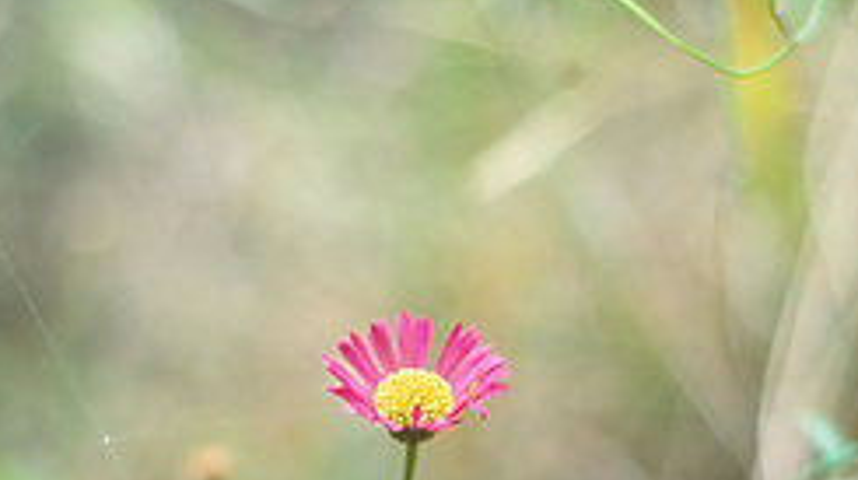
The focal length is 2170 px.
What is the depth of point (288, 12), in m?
0.39
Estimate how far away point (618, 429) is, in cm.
32.7
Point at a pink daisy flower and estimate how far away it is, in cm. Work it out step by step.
Location: (411, 380)
Endpoints: (327, 373), (502, 380)
Size in pixels = sqrt((502 - 327)**2 + (380 - 373)**2) = 175 px
Physical size ~ 1.8 cm
Depth = focal length * physical size / size in pixels = 2170 * 1.8 / 175 = 22.3 cm
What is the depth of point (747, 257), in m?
0.32
